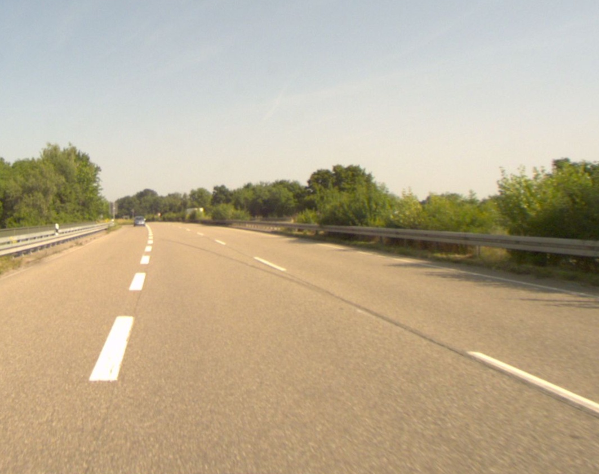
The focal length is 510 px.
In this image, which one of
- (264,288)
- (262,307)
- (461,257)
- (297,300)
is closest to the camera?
(262,307)

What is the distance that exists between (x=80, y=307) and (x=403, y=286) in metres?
6.69

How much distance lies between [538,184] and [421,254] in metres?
5.12

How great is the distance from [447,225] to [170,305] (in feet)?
32.2

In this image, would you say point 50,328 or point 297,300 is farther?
point 297,300

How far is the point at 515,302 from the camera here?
10233 millimetres

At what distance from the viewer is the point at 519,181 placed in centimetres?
1441

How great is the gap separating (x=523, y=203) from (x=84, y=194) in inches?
2317

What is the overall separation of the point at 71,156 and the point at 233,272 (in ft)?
193

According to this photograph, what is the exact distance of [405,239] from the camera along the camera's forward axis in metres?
18.8

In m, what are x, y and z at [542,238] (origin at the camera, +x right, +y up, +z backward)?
(4.91, -0.01, -13.48)

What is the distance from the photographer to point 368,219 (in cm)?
2326

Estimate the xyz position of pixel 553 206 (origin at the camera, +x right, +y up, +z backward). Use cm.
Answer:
(503, 67, -1326)

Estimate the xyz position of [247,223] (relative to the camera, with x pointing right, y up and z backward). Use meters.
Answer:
(-5.41, 1.24, -49.44)

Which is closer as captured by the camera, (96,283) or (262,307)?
(262,307)

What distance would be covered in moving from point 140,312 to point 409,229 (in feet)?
41.2

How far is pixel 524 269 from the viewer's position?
1392 cm

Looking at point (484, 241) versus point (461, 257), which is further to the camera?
point (461, 257)

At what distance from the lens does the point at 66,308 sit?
859 centimetres

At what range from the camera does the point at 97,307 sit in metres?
8.82

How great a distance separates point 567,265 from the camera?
41.0 feet

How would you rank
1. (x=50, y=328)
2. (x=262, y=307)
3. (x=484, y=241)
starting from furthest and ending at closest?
(x=484, y=241) → (x=262, y=307) → (x=50, y=328)

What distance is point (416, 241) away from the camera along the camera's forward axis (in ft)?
59.1
